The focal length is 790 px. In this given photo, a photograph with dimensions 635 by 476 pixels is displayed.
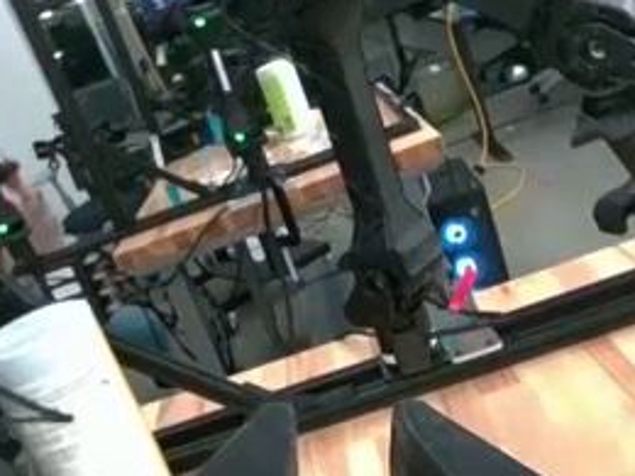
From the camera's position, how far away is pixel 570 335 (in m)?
0.746

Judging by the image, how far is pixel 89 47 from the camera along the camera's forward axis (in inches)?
145.44

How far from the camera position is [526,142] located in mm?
4199

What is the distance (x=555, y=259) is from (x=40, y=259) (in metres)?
1.748

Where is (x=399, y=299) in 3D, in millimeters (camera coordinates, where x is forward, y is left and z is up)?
(742, -75, -58)

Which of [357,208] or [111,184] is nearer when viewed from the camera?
[357,208]

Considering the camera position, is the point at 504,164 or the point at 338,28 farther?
the point at 504,164

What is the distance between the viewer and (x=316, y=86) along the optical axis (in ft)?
2.250

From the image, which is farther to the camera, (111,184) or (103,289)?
(111,184)

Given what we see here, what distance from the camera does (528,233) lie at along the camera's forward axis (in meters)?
3.106

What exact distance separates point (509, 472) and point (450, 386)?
27.03 inches

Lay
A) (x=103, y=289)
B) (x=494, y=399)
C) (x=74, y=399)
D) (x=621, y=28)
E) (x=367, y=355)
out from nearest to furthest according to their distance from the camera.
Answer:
(x=621, y=28)
(x=74, y=399)
(x=494, y=399)
(x=367, y=355)
(x=103, y=289)

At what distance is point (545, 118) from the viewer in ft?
14.712

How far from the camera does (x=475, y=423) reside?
0.682m

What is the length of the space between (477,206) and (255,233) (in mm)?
838

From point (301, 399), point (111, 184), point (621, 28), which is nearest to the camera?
point (621, 28)

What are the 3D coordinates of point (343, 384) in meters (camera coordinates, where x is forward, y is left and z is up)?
(0.797, -0.025, -0.149)

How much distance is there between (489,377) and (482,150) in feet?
11.288

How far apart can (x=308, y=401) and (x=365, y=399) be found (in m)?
0.058

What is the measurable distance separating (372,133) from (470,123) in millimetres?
4085

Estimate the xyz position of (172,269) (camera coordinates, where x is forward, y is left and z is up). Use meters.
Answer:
(1.750, 0.323, -0.072)

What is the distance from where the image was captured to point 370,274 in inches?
29.14

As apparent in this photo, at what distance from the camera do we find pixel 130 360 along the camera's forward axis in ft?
2.423
